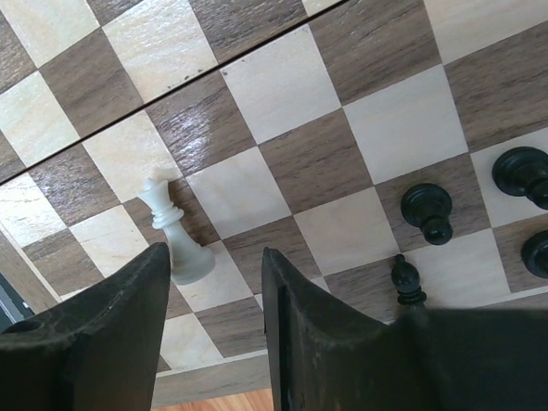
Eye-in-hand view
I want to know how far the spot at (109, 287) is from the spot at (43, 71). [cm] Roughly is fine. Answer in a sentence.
It's about 9 centimeters.
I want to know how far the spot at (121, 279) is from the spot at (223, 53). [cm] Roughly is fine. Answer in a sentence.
It's about 8 centimeters.
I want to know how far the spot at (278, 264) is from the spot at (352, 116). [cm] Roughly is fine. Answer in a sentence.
It's about 5 centimeters.
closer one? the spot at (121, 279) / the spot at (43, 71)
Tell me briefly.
The spot at (121, 279), it seems.
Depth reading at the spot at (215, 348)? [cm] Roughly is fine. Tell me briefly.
Close to 19 centimeters.
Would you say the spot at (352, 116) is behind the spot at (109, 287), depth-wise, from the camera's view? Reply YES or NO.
YES
